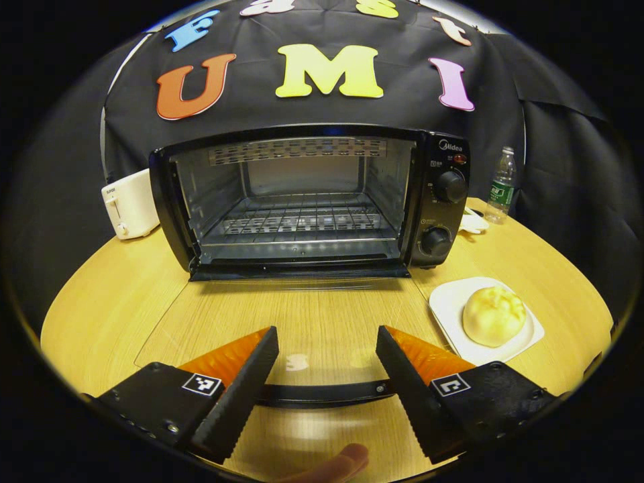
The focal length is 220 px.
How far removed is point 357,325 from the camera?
0.183 meters

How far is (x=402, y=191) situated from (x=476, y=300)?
147 millimetres

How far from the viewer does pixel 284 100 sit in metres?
0.499

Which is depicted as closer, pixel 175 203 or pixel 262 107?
pixel 175 203

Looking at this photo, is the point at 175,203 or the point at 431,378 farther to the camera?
the point at 175,203

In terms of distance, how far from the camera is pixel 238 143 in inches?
6.14

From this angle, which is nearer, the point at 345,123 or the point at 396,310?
the point at 345,123

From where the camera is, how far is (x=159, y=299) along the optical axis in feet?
0.687

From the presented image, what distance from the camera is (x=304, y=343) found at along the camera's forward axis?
0.168 metres

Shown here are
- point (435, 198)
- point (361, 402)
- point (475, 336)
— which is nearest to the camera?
point (361, 402)

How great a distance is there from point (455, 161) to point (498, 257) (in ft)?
0.704

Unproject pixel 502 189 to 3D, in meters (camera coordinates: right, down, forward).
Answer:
(0.381, -0.129, 0.321)

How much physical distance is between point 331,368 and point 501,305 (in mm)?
164

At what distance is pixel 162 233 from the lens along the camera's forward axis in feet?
1.237

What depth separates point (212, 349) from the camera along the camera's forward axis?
0.514 ft

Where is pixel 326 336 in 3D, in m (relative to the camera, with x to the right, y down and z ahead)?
(0.003, 0.096, 0.174)

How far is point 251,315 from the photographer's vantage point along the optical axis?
19.7 cm

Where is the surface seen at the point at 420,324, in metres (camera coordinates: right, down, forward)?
(0.093, 0.090, 0.175)

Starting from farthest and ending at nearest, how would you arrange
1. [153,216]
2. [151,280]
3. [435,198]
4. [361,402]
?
[153,216] > [151,280] > [435,198] > [361,402]

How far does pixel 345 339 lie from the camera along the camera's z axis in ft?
0.556

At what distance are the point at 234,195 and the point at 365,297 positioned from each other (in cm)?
29.0

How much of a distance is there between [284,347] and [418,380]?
0.125 meters

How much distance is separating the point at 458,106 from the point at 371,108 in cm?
32.7
